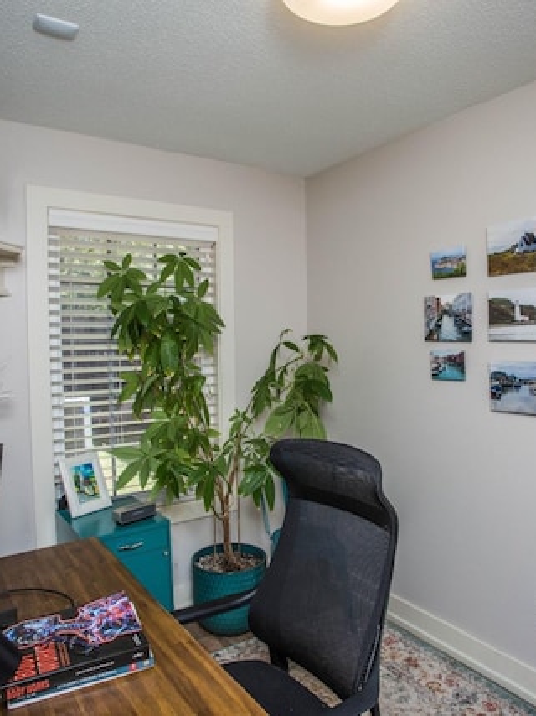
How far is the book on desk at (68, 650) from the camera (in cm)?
123.4
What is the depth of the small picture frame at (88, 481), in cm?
268.4
